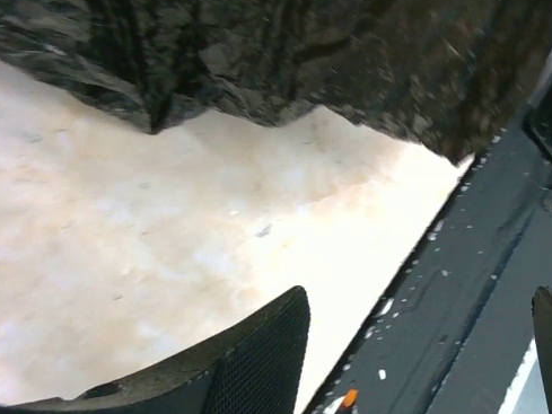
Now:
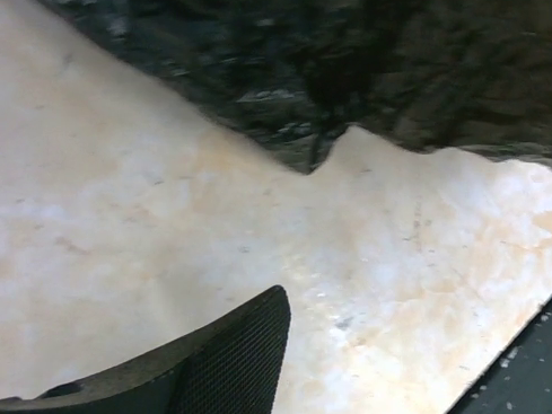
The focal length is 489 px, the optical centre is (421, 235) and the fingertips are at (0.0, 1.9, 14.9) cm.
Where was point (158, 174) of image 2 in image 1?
[32, 132]
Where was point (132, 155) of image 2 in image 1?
out of view
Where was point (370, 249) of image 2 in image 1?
[273, 159]
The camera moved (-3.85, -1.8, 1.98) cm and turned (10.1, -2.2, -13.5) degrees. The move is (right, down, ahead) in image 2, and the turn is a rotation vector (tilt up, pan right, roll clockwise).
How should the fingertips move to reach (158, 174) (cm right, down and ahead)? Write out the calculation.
In image 1: (32, 132)
Lens distortion: small
Corrected for the turn = (32, 132) rotated by (-10.1, 2.2, 13.5) degrees = (97, 141)
Parallax in x = 97 − 158 = -61 px
Pixels from centre = 97 − 421 = -324 px
Depth = (focal length × move right − pixels from centre × move ahead) ÷ parallax = (489 × (-3.85) − (-324) × 1.98) ÷ (-61) = (-1882.65 − (-641.52)) ÷ (-61) = -1241.13 ÷ (-61) = 20.3 cm
Right of the camera = (x − centre x) × depth ÷ focal length = (158 − 421) × 20.3 ÷ 489 = -10.9 cm
Down from the camera = (y − centre y) × depth ÷ focal length = (174 − 235) × 20.3 ÷ 489 = -2.5 cm
Offset = (right, down, depth) − fingertips = (-10.9, -2.5, 20.3) − (0.0, 1.9, 14.9) = (-10.9, -4.4, 5.4) cm
Between the fingers? no
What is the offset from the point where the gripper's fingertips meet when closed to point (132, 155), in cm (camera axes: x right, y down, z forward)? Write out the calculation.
In image 1: out of view, so can't triangulate
Estimated depth ≈ 19.5 cm
Right of the camera = (x − centre x) × depth ÷ focal length = (132 − 421) × 19.5 ÷ 489 = -11.5 cm
Down from the camera = (y − centre y) × depth ÷ focal length = (155 − 235) × 19.5 ÷ 489 = -3.2 cm
Offset = (right, down, depth) − fingertips = (-11.5, -3.2, 19.5) − (0.0, 1.9, 14.9) = (-11.5, -5.1, 4.6) cm
Between the fingers? no
